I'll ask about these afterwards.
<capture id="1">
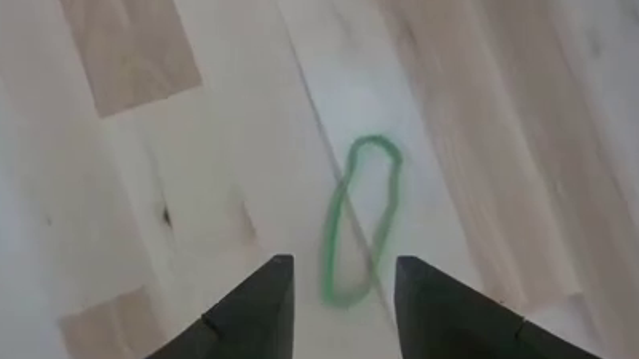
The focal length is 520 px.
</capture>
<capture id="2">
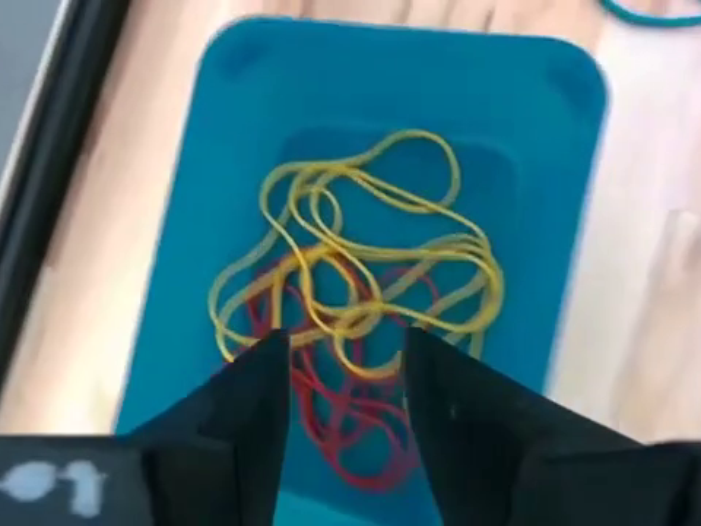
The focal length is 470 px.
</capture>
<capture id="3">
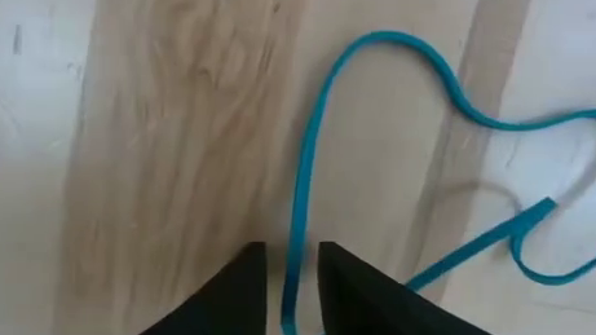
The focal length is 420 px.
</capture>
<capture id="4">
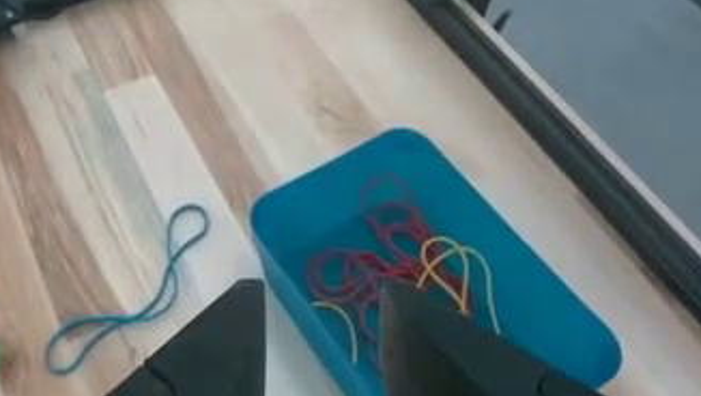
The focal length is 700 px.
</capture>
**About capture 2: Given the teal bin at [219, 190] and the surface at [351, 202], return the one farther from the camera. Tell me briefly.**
The surface at [351, 202], I'd say.

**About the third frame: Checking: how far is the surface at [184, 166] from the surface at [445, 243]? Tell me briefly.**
Best guess: 76 mm.

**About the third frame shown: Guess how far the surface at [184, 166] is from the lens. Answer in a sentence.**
The camera is 101 mm from the surface at [184, 166].

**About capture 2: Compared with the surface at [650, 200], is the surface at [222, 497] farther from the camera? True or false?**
false

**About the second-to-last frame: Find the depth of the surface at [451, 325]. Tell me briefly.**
About 66 mm from the camera.

